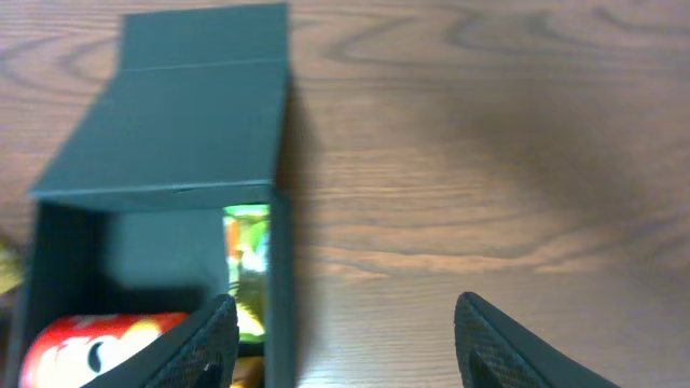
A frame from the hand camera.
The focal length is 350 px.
**Question:** What depth does the camera see the point at column 540, row 112 at? Answer in a sentence.
**Answer:** The depth of the point at column 540, row 112 is 36.6 centimetres.

**Question:** What depth does the camera see the point at column 61, row 206 at? Answer in a sentence.
**Answer:** The depth of the point at column 61, row 206 is 30.6 centimetres.

**Question:** What depth does the camera see the point at column 181, row 92 at? Answer in a sentence.
**Answer:** The depth of the point at column 181, row 92 is 36.2 centimetres.

**Question:** What depth does the camera see the point at column 191, row 243 at? Answer in a sentence.
**Answer:** The depth of the point at column 191, row 243 is 34.9 centimetres.

**Question:** What depth does the camera see the point at column 214, row 327 at? Answer in a sentence.
**Answer:** The depth of the point at column 214, row 327 is 8.1 centimetres.

**Question:** What depth does the camera see the point at column 201, row 155 at? Answer in a sentence.
**Answer:** The depth of the point at column 201, row 155 is 29.8 centimetres.

**Question:** Can you measure the point at column 181, row 92 to the point at column 352, row 143? Answer in a sentence.
**Answer:** The segment joining the point at column 181, row 92 and the point at column 352, row 143 has a length of 18.5 centimetres.

